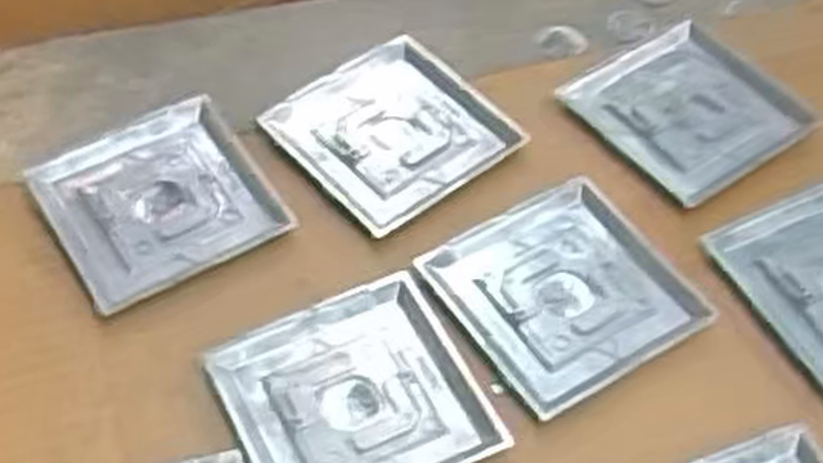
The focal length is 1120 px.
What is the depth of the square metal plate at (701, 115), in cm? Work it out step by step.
Edges: (556, 92), (814, 127)
True size ≈ 12.2 cm
Size in the image = √((814 − 556)² + (127 − 92)²) = 260 px
Depth = focal length × true size / size in the image = 1120 × 12.2 / 260 = 52.6 cm
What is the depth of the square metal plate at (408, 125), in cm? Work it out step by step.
Edges: (256, 122), (526, 141)
True size ≈ 12.5 cm
Size in the image = √((526 − 256)² + (141 − 122)²) = 271 px
Depth = focal length × true size / size in the image = 1120 × 12.5 / 271 = 51.7 cm
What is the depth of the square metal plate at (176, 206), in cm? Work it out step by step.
Edges: (59, 247), (250, 158)
True size ≈ 9.3 cm
Size in the image = √((250 − 59)² + (247 − 158)²) = 211 px
Depth = focal length × true size / size in the image = 1120 × 9.3 / 211 = 49.4 cm
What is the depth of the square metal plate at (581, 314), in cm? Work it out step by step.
Edges: (498, 214), (627, 376)
True size ≈ 8.6 cm
Size in the image = √((627 − 498)² + (376 − 214)²) = 207 px
Depth = focal length × true size / size in the image = 1120 × 8.6 / 207 = 46.5 cm
